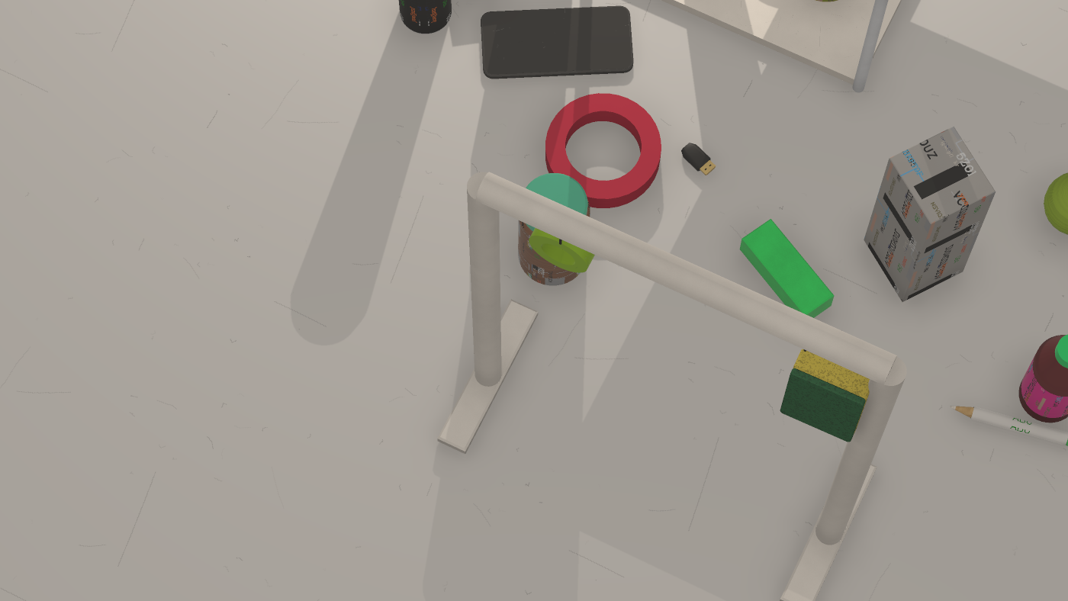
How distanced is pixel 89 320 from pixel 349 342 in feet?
0.841

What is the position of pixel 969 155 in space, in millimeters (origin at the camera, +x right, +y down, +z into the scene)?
(403, -134, 2542)

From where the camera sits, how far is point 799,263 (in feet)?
8.811

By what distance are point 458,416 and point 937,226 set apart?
493 mm

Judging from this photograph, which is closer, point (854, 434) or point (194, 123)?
point (854, 434)

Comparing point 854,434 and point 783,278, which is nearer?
point 854,434

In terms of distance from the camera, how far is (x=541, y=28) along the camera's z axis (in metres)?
2.801

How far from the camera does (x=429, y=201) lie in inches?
107.89

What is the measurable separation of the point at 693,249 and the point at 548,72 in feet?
0.783

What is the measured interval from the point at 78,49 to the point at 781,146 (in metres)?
0.721

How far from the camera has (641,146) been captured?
2.737m

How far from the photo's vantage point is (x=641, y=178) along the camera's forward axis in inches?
107.26

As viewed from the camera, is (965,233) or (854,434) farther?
(965,233)

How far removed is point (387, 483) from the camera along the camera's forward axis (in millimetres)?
2635

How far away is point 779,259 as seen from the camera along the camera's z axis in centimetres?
268.7

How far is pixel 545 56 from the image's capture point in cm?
279.0

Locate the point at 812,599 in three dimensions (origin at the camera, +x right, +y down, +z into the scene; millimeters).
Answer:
(262, 281, 2584)
